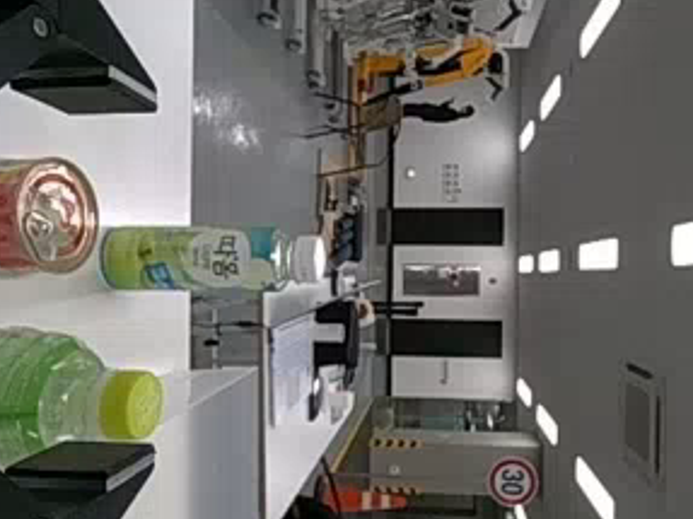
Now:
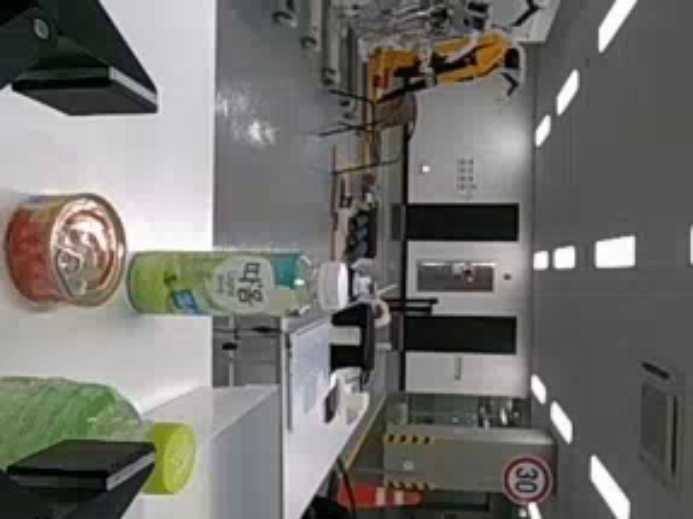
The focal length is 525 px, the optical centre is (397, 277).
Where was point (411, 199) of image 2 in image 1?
[397, 203]
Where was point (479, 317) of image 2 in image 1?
[465, 321]
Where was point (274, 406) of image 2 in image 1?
[252, 391]
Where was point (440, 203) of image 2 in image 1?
[425, 208]
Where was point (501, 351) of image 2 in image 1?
[487, 355]
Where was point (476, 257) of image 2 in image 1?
[462, 261]
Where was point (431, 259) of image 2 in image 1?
[416, 263]
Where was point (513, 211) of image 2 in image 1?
[498, 215]
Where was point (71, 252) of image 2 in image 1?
[39, 216]
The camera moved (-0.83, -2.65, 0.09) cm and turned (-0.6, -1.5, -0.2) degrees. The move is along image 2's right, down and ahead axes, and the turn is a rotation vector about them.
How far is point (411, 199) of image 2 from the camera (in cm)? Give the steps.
In image 1: (397, 203)
Lens distortion: small
Without the rotation = (397, 203) rotated by (0.6, 1.5, 0.2) degrees = (411, 197)
Parallax in y = 197 - 199 = -2 px, too small to triangulate
Depth ≈ 761.7 cm
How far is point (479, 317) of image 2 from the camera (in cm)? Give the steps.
In image 1: (465, 321)
Lens distortion: small
Without the rotation = (465, 321) rotated by (0.6, 1.5, 0.2) degrees = (479, 316)
Parallax in y = 316 - 317 = -1 px, too small to triangulate
Depth ≈ 778.9 cm
